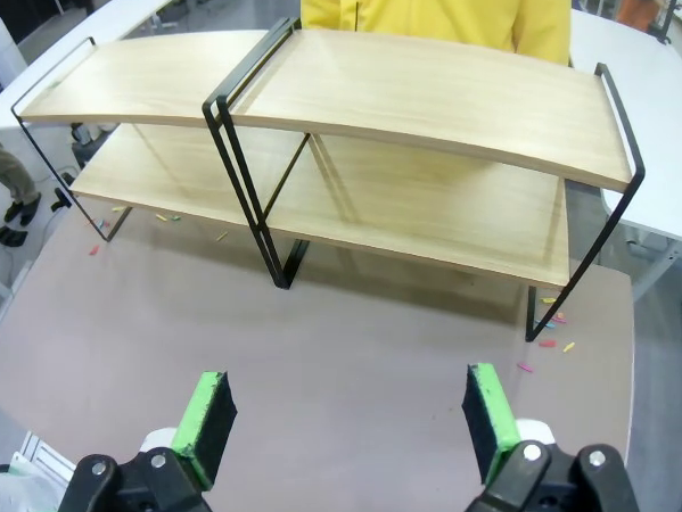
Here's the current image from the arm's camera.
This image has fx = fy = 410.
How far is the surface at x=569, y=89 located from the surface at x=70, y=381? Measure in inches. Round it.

34 inches

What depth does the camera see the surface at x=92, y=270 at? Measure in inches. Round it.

28 inches

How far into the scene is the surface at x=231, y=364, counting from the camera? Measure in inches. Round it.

23 inches

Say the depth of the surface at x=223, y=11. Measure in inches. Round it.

135 inches

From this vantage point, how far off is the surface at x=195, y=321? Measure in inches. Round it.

25 inches

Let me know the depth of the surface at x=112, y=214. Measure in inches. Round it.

31 inches

